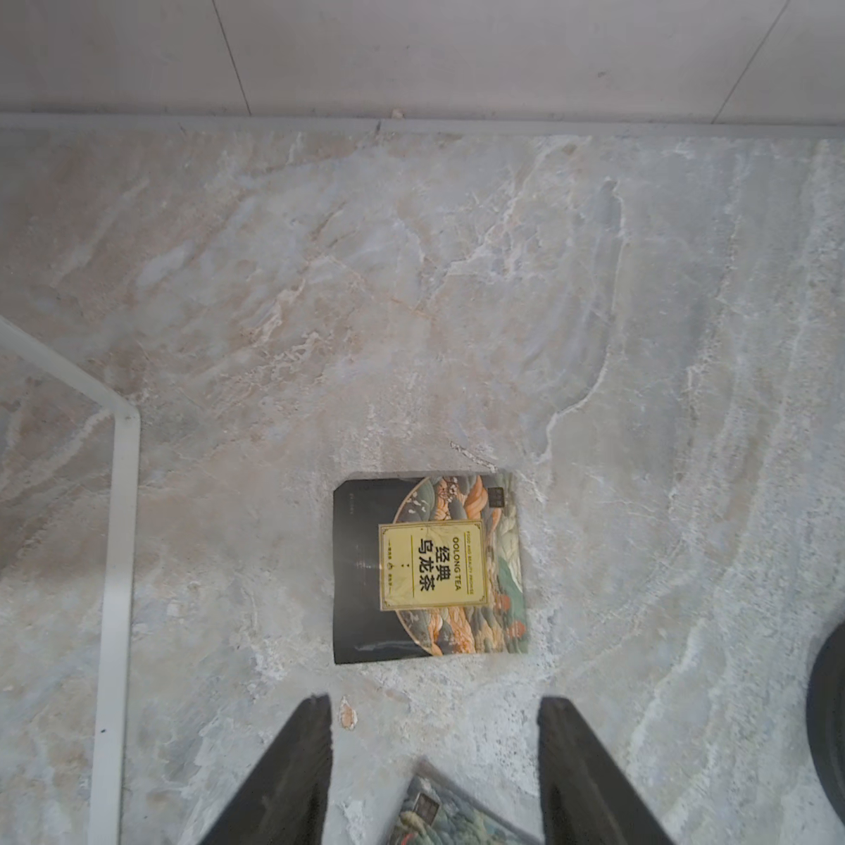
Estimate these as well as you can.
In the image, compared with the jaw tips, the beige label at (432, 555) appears higher.
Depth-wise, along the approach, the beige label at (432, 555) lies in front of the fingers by 4.8 inches.
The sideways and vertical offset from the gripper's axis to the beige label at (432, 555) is 0.1 inches to the left and 2.3 inches down.
